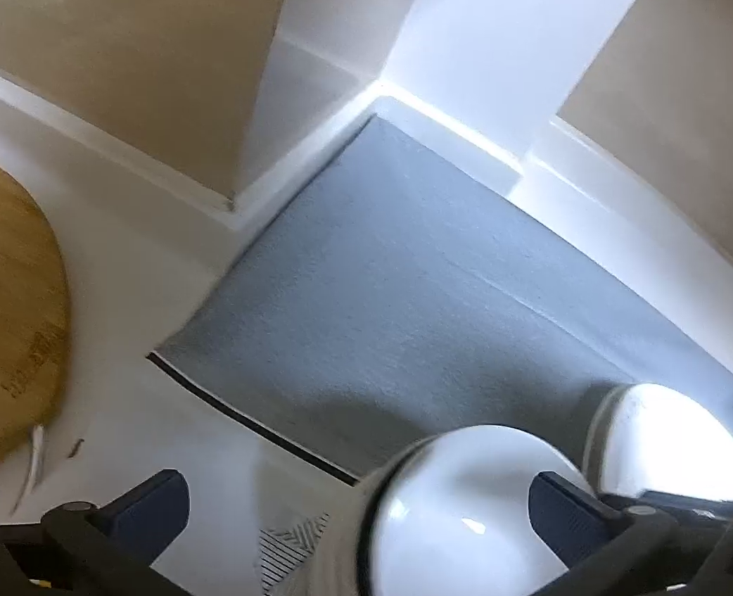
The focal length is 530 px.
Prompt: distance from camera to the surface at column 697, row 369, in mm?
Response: 454 millimetres

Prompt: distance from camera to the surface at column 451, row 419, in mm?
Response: 330 millimetres

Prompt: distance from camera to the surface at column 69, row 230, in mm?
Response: 310 millimetres

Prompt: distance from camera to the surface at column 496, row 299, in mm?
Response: 405 millimetres

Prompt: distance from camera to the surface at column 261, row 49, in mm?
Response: 218 millimetres

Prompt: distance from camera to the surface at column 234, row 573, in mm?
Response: 232 millimetres

